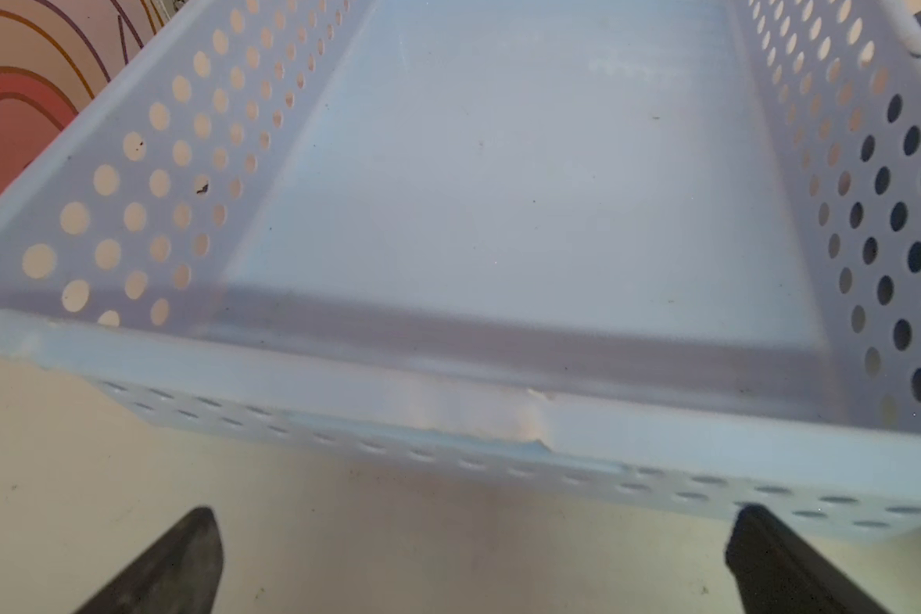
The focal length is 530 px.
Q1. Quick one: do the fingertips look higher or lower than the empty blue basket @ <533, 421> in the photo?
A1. lower

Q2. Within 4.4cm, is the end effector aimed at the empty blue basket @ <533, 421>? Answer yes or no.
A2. yes

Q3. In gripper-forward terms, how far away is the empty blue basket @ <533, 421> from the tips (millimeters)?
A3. 9

